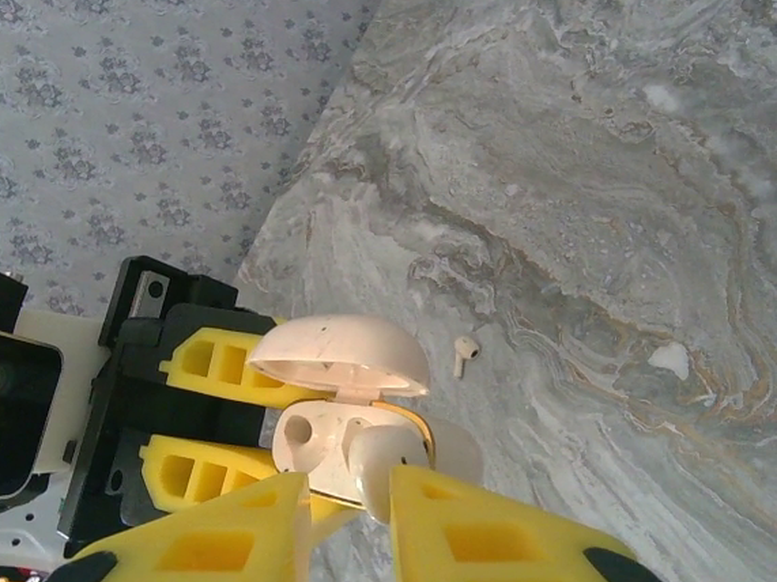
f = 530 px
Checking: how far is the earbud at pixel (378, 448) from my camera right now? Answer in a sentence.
The estimated depth of the earbud at pixel (378, 448) from the camera is 11.4 centimeters.
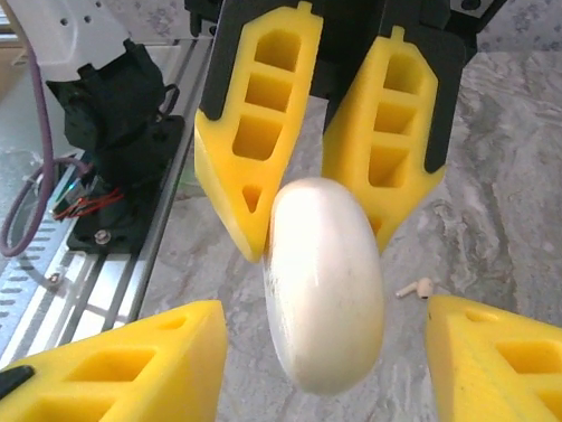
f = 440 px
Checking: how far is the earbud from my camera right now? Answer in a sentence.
The estimated depth of the earbud from the camera is 36.4 centimeters.
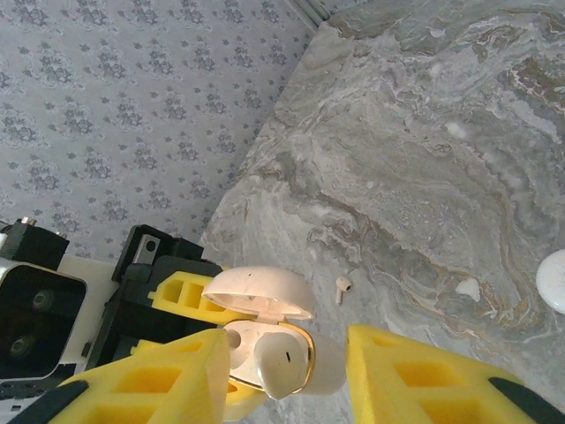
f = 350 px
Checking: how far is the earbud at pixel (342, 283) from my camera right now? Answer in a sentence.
The estimated depth of the earbud at pixel (342, 283) from the camera is 39.7 centimeters.
